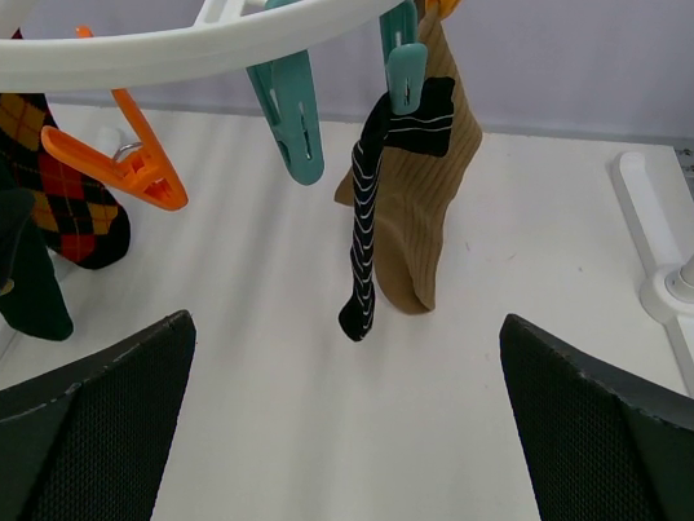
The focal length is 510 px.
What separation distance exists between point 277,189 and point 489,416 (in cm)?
32.2

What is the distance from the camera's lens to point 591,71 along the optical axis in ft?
1.87

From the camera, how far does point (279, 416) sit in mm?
412

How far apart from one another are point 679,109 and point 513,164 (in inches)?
8.52

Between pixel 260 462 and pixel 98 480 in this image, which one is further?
pixel 260 462

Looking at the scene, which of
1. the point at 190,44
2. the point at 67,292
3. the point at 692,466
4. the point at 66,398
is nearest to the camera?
the point at 692,466

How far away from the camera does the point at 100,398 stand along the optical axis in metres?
0.10

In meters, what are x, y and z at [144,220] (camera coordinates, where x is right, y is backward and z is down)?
(-0.216, -0.542, -0.043)

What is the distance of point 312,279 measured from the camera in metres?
0.49

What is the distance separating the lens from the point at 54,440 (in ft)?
0.27

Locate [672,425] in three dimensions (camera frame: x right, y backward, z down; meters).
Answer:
(0.046, -0.070, 0.024)

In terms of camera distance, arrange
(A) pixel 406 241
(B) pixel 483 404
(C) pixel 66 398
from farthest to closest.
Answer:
(B) pixel 483 404
(A) pixel 406 241
(C) pixel 66 398

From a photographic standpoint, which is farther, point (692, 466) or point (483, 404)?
point (483, 404)

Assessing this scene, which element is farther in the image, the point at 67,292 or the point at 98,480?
the point at 67,292

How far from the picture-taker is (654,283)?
1.485 ft

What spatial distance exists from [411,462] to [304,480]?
0.274ft

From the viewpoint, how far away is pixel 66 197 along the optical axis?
43.0cm

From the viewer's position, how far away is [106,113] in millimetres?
651

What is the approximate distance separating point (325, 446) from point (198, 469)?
99 mm

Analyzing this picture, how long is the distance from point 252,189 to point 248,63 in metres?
0.41

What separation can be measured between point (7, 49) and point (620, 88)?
2.045 feet

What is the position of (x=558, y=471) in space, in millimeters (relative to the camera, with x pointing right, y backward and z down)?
(45, -107, 45)

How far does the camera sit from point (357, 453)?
1.293 ft
